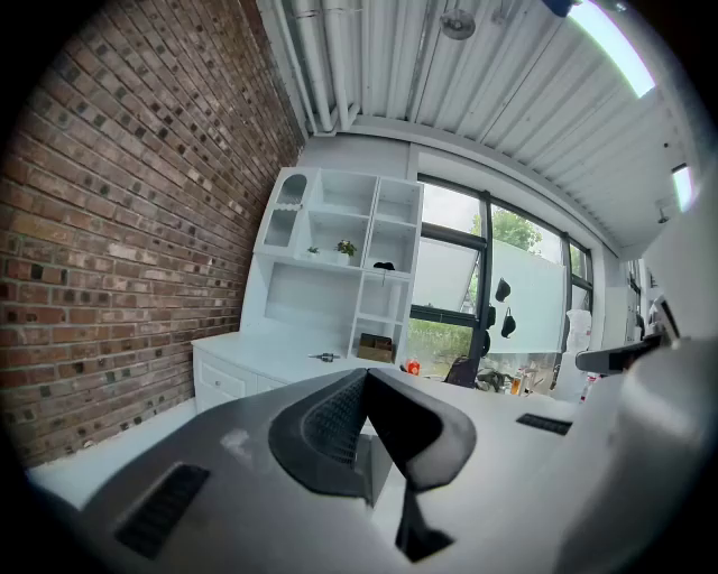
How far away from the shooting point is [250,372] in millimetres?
541

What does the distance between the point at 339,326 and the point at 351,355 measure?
34.2 centimetres

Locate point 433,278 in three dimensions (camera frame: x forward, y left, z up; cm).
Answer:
(162.5, -71.1, 8.1)

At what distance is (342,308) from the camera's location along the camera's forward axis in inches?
48.32

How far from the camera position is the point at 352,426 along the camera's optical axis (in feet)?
0.279

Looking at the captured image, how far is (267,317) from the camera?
44.94 inches

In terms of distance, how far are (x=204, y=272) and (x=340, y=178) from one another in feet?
3.320

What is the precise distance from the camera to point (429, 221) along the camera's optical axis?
165.0cm

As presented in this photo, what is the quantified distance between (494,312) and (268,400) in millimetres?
2006

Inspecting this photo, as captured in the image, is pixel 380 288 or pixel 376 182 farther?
pixel 380 288

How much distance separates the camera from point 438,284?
5.317 feet

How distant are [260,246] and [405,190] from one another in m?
0.998

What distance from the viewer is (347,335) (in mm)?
1171

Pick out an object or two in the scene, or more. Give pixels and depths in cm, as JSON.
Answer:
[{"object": "clip", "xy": [325, 358], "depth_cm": 80.1}]

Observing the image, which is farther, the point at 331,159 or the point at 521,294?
the point at 521,294

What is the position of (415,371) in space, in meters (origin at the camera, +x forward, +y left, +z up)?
(1.437, -0.491, -0.788)

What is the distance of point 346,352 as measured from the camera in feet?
3.190

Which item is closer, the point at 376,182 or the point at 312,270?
the point at 376,182
